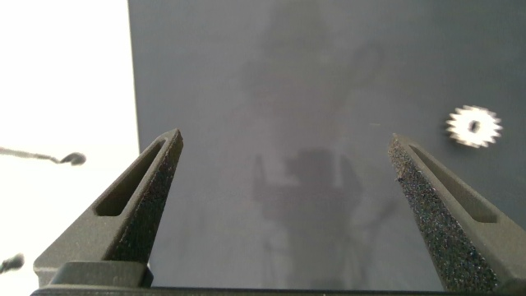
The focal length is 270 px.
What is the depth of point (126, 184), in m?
0.09
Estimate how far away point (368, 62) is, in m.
0.32
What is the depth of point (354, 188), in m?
0.33
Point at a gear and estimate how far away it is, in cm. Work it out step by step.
Position in the image: (475, 127)
Edges: (469, 146), (479, 107)
Span in pixels = √((479 - 469)² + (146 - 107)²) = 40 px
Physical span ≈ 4.3 cm
Distance from the camera = focal length × physical span / span in pixels = 270 × 4.3 / 40 = 29.0 cm
